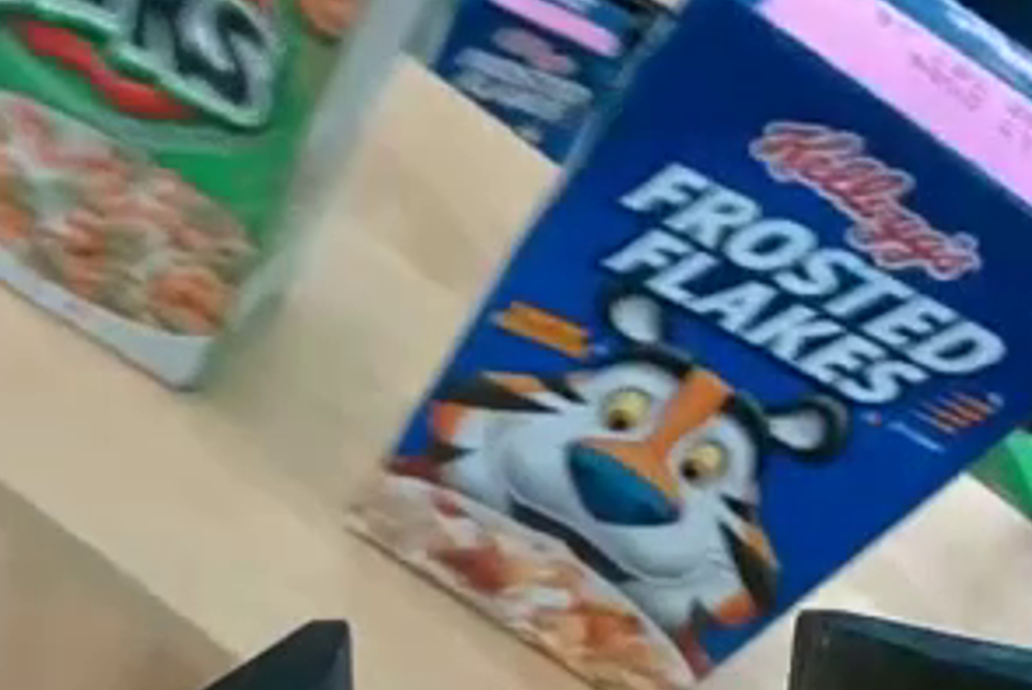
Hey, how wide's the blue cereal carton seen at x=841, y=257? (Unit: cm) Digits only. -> 7.3
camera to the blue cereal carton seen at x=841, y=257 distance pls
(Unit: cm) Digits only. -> 15.5
